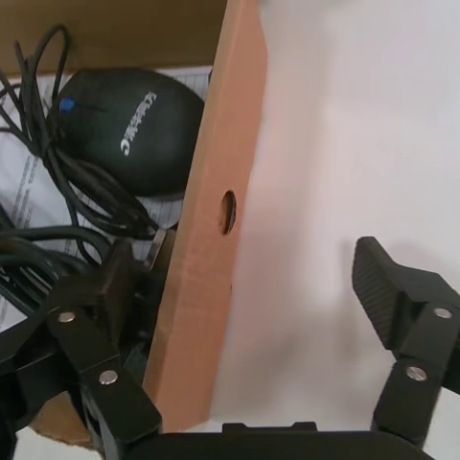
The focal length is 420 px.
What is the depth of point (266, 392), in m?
0.177
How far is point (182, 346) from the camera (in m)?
0.143
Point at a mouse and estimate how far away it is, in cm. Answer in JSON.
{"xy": [125, 110], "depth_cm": 18.1}
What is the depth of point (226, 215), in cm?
17.3
